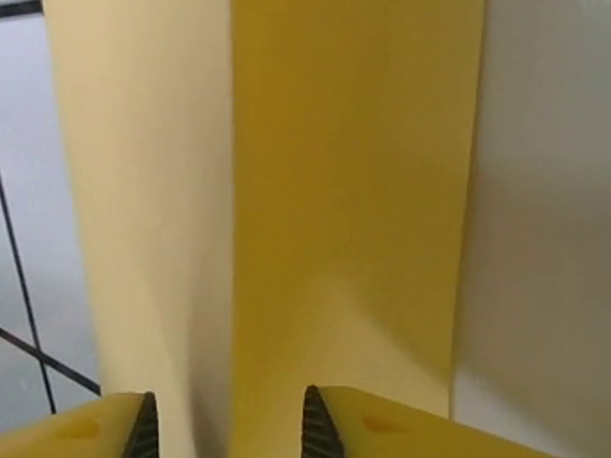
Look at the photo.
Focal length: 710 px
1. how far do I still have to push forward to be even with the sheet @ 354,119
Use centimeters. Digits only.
2.0
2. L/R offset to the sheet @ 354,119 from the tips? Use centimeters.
right 1.6
